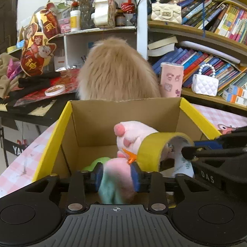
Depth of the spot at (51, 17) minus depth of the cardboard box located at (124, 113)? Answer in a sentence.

Along the optical axis, the spot at (51, 17) is offset behind the cardboard box located at (124, 113) by 25.5 cm.

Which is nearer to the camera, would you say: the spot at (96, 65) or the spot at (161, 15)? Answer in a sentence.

Of the spot at (96, 65) and the spot at (161, 15), the lower depth value goes to the spot at (96, 65).

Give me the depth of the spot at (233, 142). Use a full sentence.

The camera's distance to the spot at (233, 142) comes out to 13.7 cm.

